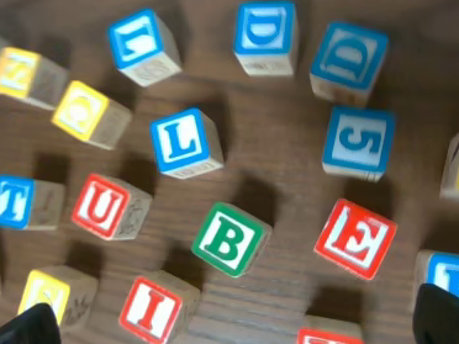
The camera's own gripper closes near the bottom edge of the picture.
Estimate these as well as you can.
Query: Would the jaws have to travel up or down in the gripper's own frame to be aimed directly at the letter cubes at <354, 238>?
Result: down
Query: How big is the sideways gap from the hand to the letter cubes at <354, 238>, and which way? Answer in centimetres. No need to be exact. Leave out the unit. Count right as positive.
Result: 6
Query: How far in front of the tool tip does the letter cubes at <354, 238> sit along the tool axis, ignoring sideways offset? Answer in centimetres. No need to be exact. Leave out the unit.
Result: 9
